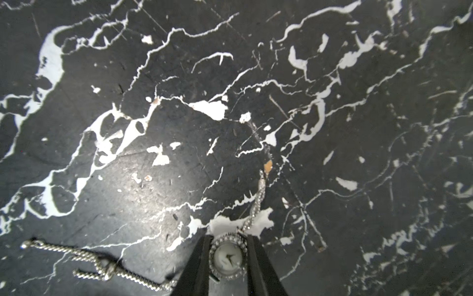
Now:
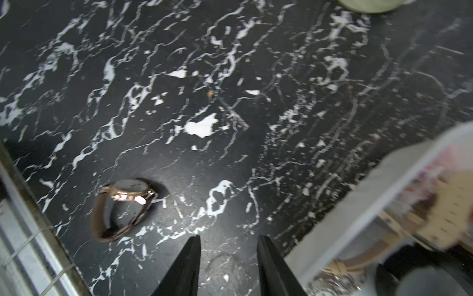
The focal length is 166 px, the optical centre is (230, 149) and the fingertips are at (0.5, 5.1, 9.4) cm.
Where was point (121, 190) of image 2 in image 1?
out of view
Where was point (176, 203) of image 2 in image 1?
out of view
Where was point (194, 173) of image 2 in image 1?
out of view
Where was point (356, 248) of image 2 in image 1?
out of view
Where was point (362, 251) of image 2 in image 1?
out of view
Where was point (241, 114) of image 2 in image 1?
[319, 222]
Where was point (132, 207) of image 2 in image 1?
out of view
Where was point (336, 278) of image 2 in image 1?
out of view
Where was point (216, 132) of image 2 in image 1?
[269, 246]
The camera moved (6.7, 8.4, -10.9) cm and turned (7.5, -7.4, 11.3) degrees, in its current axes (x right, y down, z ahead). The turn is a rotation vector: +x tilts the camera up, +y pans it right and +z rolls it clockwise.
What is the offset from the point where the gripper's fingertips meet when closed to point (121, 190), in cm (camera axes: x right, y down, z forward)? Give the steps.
Match in image 1: out of view, so can't triangulate
Estimated depth ~ 17.1 cm
Right of the camera ~ -11.2 cm
Down from the camera ~ 4.0 cm
Offset = (right, down, depth) - fingertips = (-11.2, 4.0, 17.1) - (0.5, 5.1, 9.4) = (-11.7, -1.1, 7.7) cm
Between the fingers? no
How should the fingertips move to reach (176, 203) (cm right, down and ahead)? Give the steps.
Match in image 1: out of view, so can't triangulate
Estimated depth ~ 19.7 cm
Right of the camera ~ -6.4 cm
Down from the camera ~ 6.0 cm
Offset = (right, down, depth) - fingertips = (-6.4, 6.0, 19.7) - (0.5, 5.1, 9.4) = (-6.9, 0.9, 10.3) cm
Between the fingers? no
